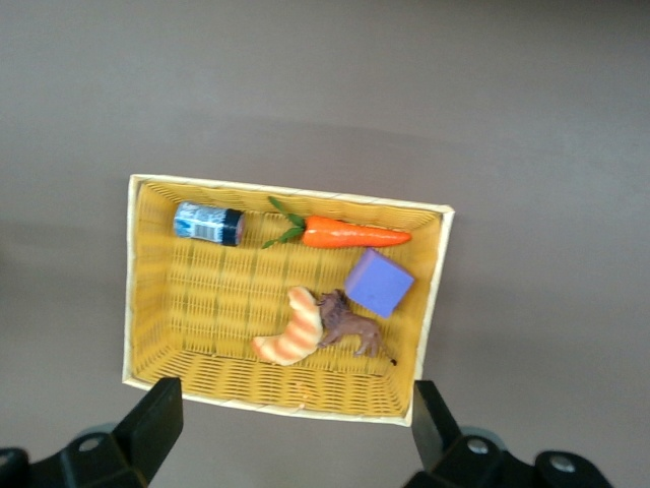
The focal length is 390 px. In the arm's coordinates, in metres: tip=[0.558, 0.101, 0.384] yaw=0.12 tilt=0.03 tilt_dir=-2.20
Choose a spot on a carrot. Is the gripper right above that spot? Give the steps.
Carrot: at (323, 233)
Going straight down, the gripper lands at: (323, 250)
Offset right in the image ≈ 0.001 m
Offset up in the image ≈ 0.027 m
Image right, in the arm's axes = (cos(yaw), sin(yaw)) = (cos(0.12), sin(0.12)) = (0.993, 0.120)
Image up, in the arm's axes = (-sin(yaw), cos(yaw)) = (-0.120, 0.993)
Move = offset right × image right + offset up × image up = 0.001 × (0.993, 0.120) + 0.027 × (-0.120, 0.993) = (-0.002, 0.027) m
New position = tip + move = (0.558, 0.101) + (-0.002, 0.027) = (0.556, 0.128) m
Length of the move = √((-0.002)² + 0.027²) = 0.027 m
Lined up (within 0.02 m)? 0.027 ≥ 0.02, so no
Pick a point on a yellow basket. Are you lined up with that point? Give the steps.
Yellow basket: at (201, 297)
Going straight down, the gripper lands at: (323, 250)
Offset right in the image ≈ -0.173 m
Offset up in the image ≈ -0.066 m
Image right, in the arm's axes = (cos(yaw), sin(yaw)) = (cos(0.12), sin(0.12)) = (0.993, 0.120)
Image up, in the arm's axes = (-sin(yaw), cos(yaw)) = (-0.120, 0.993)
Move = offset right × image right + offset up × image up = -0.173 × (0.993, 0.120) + (-0.066) × (-0.120, 0.993) = (-0.164, -0.086) m
New position = tip + move = (0.558, 0.101) + (-0.164, -0.086) = (0.394, 0.015) m
Length of the move = √((-0.164)² + (-0.086)²) = 0.185 m
Lined up (within 0.02 m)? 0.185 ≥ 0.02, so no
